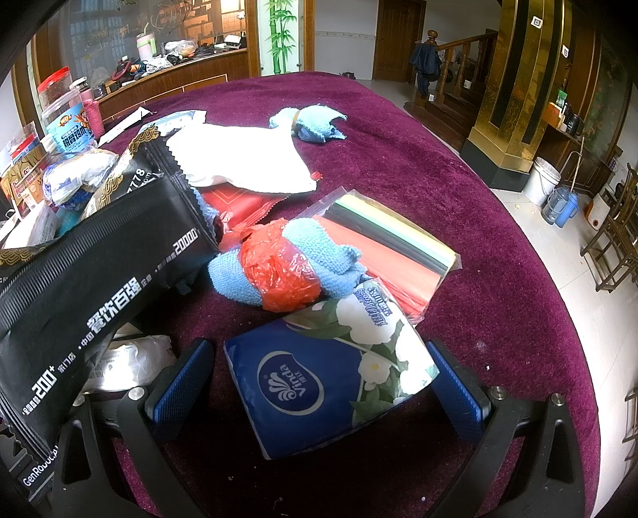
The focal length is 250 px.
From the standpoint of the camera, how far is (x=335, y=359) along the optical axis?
0.279 feet

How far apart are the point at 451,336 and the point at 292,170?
13.3cm

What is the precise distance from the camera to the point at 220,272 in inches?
4.16

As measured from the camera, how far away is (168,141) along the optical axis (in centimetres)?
13.1

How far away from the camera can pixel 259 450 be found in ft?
0.269

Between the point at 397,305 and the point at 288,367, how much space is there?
0.052 meters

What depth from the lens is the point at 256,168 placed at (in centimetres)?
13.5

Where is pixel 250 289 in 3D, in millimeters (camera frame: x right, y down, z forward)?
(-28, 9, 99)

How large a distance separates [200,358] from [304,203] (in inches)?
4.90

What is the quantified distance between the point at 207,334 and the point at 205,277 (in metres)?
0.036

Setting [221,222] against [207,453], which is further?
[221,222]

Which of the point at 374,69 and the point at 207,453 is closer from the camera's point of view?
the point at 207,453

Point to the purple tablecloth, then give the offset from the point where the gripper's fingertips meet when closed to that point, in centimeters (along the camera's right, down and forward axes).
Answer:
(459, 179), offset (13.2, -12.0, 6.4)

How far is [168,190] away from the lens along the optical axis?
0.086 meters

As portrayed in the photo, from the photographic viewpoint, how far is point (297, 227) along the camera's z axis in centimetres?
10.1

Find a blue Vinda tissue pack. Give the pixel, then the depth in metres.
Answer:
[319, 383], 0.080 metres

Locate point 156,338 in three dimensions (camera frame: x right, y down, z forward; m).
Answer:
(-0.079, 0.034, 0.098)

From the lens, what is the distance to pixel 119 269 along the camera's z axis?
0.071m
